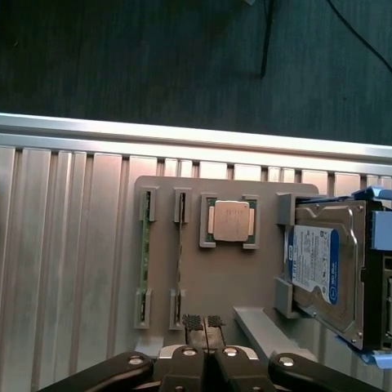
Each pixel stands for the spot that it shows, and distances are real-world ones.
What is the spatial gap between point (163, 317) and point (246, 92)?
1.075 meters

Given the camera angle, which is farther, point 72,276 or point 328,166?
point 328,166

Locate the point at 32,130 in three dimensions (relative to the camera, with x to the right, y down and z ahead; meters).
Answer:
(-0.184, -0.074, 0.356)

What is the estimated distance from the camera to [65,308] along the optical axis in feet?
1.139

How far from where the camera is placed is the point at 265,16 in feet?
4.199

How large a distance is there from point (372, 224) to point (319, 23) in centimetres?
135.8

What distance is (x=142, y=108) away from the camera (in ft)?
3.933

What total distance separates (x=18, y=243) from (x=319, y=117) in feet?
3.946

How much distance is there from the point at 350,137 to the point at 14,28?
134.5 cm

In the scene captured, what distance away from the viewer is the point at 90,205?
14.04 inches

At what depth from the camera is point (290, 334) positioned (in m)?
0.358

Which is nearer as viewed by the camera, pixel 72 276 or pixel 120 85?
pixel 72 276

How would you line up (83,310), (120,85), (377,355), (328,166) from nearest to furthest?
(377,355) < (83,310) < (328,166) < (120,85)

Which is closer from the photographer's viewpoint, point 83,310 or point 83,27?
point 83,310

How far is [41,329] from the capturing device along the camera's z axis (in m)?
0.344

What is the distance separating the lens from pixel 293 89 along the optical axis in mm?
1271

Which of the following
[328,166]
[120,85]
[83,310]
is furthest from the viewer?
[120,85]

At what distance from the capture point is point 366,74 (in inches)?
51.60

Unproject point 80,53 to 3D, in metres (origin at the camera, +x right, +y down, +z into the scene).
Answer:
(-0.433, -0.534, 1.193)

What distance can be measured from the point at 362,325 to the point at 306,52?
1.303 meters

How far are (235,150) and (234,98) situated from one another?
36.61 inches

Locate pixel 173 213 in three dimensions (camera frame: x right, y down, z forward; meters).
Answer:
(-0.025, 0.019, 0.355)

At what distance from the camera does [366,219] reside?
8.57 inches
